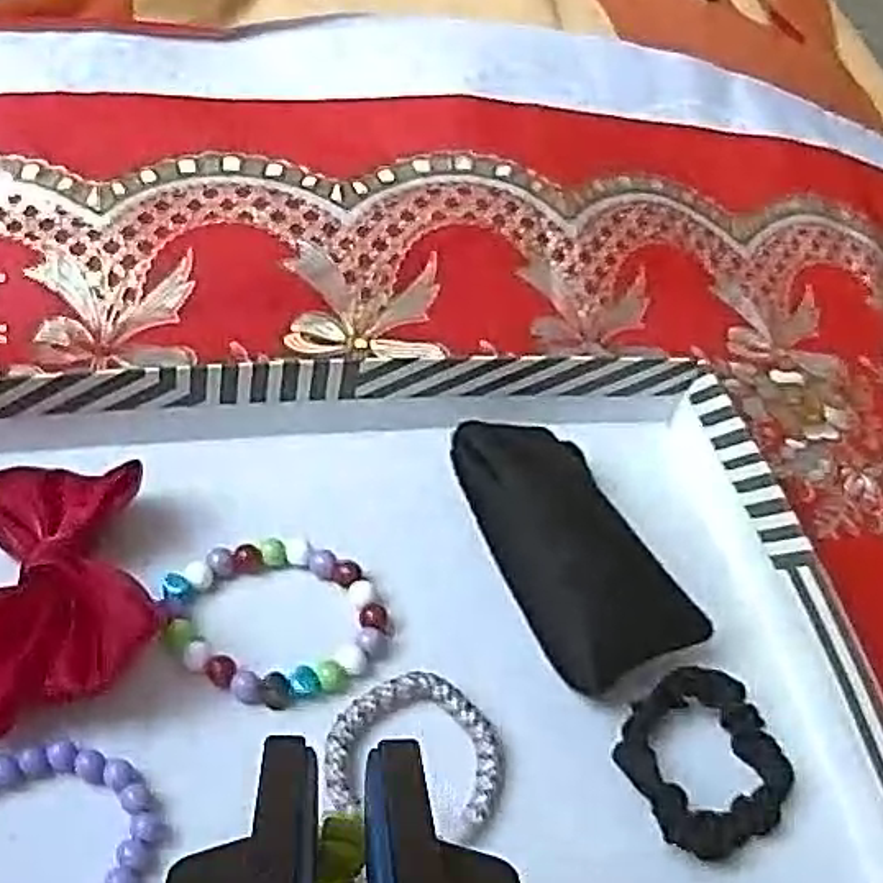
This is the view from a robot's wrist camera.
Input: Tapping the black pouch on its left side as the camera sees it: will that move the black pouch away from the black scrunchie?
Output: no
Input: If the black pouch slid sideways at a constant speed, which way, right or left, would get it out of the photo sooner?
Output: right
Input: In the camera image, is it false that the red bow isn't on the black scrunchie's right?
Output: no
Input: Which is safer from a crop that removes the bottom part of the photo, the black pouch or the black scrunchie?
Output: the black pouch
